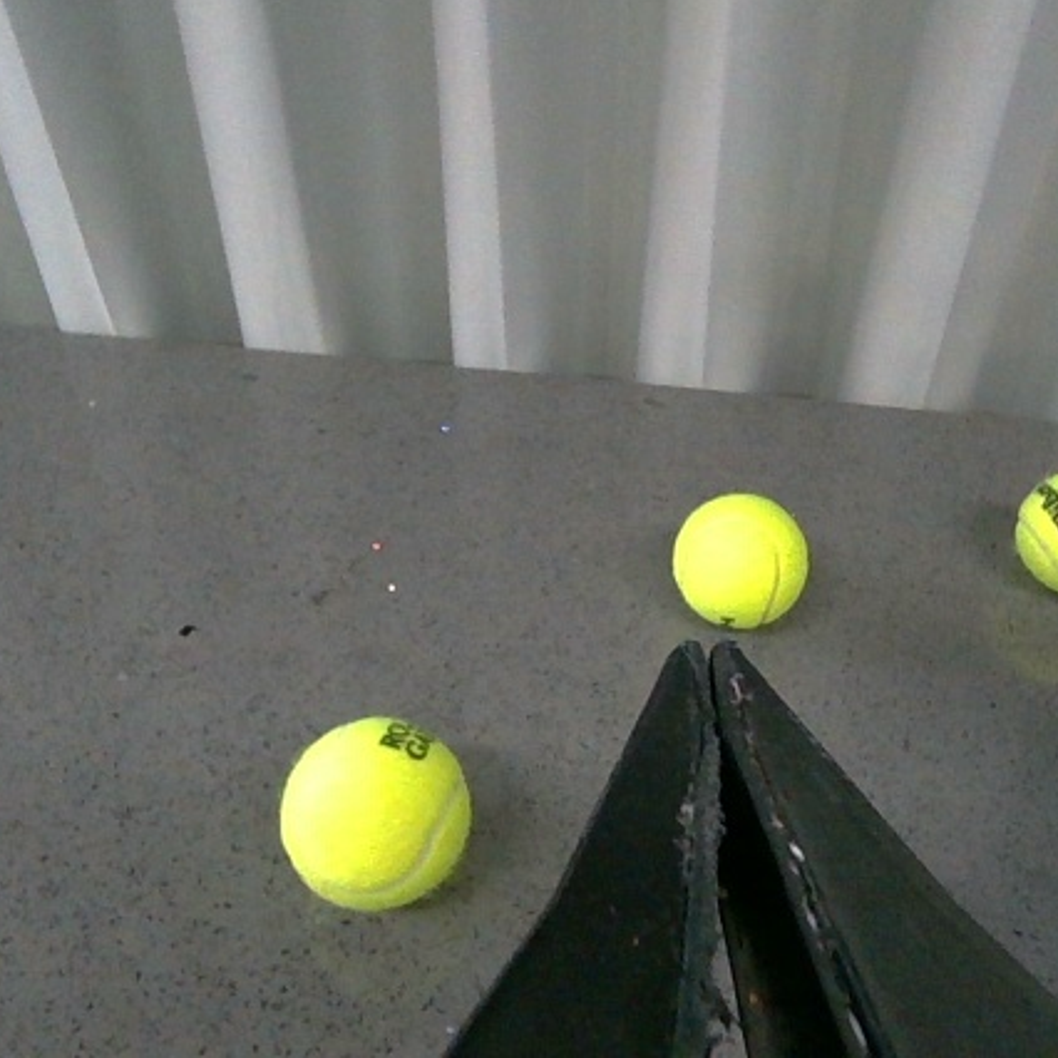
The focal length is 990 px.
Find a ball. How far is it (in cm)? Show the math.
Location: (378, 808)
Edge pixels: (344, 723), (405, 905)
Apparent size = √((405 - 344)² + (905 - 723)²) = 192 px
Real size ≈ 6.6 cm
Depth = focal length · real size / apparent size = 990 · 6.6 / 192 = 34.0 cm
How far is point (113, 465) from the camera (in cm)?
58.9
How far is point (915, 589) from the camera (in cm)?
53.3
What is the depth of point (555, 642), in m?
0.485
